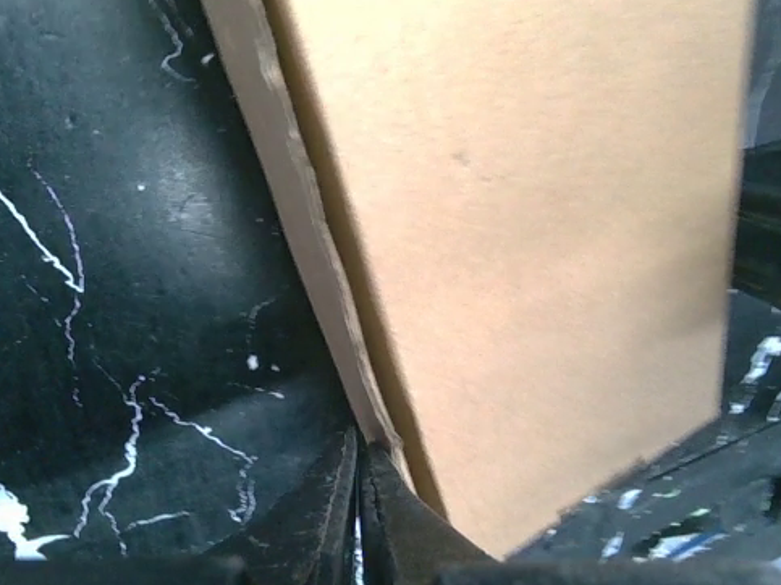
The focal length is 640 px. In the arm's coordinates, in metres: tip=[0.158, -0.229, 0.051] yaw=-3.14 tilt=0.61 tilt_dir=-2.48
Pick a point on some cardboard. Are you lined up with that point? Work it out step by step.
Cardboard: pixel (498, 157)
Where the gripper would land if lowered vertically: (296, 383)
Error right in the image ≈ 0.023 m
Error up in the image ≈ 0.067 m
Image right, in the arm's axes = (cos(yaw), sin(yaw)) = (cos(-3.14), sin(-3.14)) = (-1.000, -0.002)
Image up, in the arm's axes = (-sin(yaw), cos(yaw)) = (0.002, -1.000)
Move = error right · image right + error up · image up = 0.023 · (-1.000, -0.002) + 0.067 · (0.002, -1.000) = (-0.023, -0.067) m
Target = tip + move = (0.158, -0.229) + (-0.023, -0.067) = (0.135, -0.296) m
Distance to move = √((-0.023)² + (-0.067)²) = 0.071 m
Lined up (within 0.02 m)? 0.071 ≥ 0.02, so no
